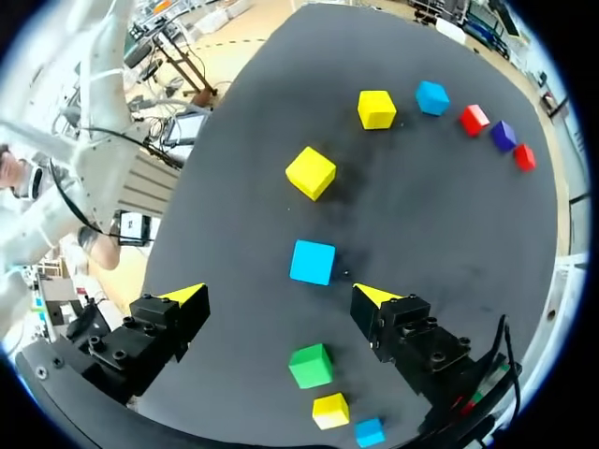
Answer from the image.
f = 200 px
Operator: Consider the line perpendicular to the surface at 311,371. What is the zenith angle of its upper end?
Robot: about 1°
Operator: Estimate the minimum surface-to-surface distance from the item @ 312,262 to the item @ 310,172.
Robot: about 33 millimetres
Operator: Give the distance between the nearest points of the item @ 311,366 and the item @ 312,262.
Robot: about 60 millimetres
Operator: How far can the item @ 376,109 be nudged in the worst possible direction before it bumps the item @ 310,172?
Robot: about 65 millimetres
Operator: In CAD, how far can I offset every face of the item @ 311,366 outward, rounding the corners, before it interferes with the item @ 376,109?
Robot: about 210 millimetres
